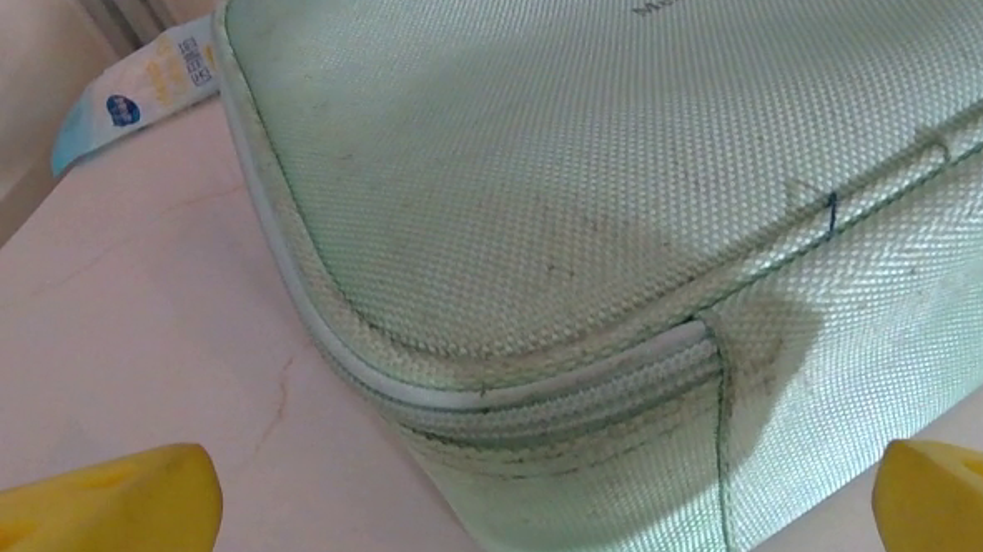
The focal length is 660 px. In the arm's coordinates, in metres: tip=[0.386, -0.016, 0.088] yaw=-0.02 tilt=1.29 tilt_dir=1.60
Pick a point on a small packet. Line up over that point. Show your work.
Small packet: at (133, 102)
Going straight down, the gripper lands at: (547, 485)
Error right in the picture ≈ -0.245 m
Error up in the picture ≈ 0.279 m
Picture right, in the arm's axes = (cos(yaw), sin(yaw)) = (cos(-0.02), sin(-0.02)) = (1.000, -0.020)
Picture up, in the arm's axes = (-sin(yaw), cos(yaw)) = (0.020, 1.000)
Move = error right · picture right + error up · picture up = -0.245 · (1.000, -0.020) + 0.279 · (0.020, 1.000) = (-0.239, 0.284) m
Goal = tip + move = (0.386, -0.016) + (-0.239, 0.284) = (0.147, 0.268) m
Length of the move = √((-0.239)² + 0.284²) = 0.371 m
Already lined up (within 0.02 m)? 0.371 ≥ 0.02, so no
